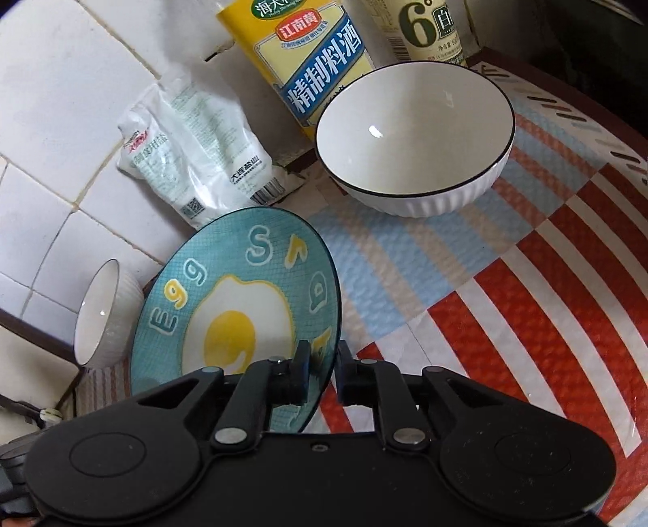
I'm checking: point [431, 396] further than 100 millimeters from the camera?
Answer: No.
How far from the camera would you say point [350, 279] is? Report lengths in mm. Roughly is fine.
Answer: ~191 millimeters.
Check: point [213, 158] nearer than 100 millimeters to camera?
Answer: No.
Guess how far point [285, 351] is from the lens. Report lengths in mm. Roughly is fine.
Answer: ~185 millimeters.
Straight-line distance, point [538, 255] to point [473, 333]? Report lengths in mm. Roughly is fine.
Answer: ~61 millimeters.
Can you estimate how far point [431, 396] is from point [434, 300]? Report lengths in mm. Roughly is fine.
Answer: ~89 millimeters.
If I'm looking through this camera, how far away is point [434, 300]? Report lengths in mm. Roughly is fine.
Answer: ~161 millimeters.
Let me know the depth of point [538, 255]. Report lengths in mm. Roughly is fine.
Answer: ~139 millimeters.
